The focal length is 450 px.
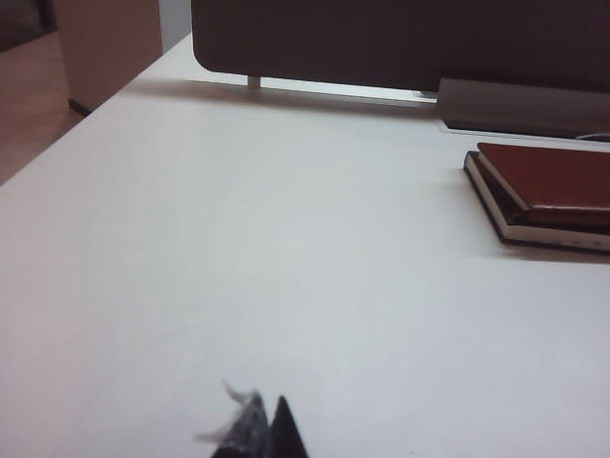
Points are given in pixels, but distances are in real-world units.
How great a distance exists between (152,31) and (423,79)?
1516 mm

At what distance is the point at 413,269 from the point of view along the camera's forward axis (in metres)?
0.378

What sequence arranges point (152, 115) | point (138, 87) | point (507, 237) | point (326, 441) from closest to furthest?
point (326, 441)
point (507, 237)
point (152, 115)
point (138, 87)

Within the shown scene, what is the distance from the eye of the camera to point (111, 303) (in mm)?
315

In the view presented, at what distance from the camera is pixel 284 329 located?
30.6cm

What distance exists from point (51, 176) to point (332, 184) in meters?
0.289

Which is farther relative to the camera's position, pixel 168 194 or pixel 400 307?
pixel 168 194

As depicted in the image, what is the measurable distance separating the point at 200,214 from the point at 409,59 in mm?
501

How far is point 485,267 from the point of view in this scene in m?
0.387

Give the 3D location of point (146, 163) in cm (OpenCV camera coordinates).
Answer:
(-17.7, -7.4, 50.6)

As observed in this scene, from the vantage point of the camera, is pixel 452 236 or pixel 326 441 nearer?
pixel 326 441

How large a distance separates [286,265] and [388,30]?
520 millimetres

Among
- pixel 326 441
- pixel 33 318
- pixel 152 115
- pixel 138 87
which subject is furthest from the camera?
pixel 138 87

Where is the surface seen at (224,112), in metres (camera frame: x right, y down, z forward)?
(-0.120, -0.173, 0.671)

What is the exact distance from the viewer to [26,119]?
2.493 m

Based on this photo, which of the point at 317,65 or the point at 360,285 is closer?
the point at 360,285

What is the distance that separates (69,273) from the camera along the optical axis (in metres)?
0.339

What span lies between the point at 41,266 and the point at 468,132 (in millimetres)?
596

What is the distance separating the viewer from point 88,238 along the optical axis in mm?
378

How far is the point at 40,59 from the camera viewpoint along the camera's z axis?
11.464ft

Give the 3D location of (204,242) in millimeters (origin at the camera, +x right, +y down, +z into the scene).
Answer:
(-86, 11, 386)

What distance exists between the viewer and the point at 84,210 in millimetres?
414

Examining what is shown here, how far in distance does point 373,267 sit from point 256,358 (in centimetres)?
13.6
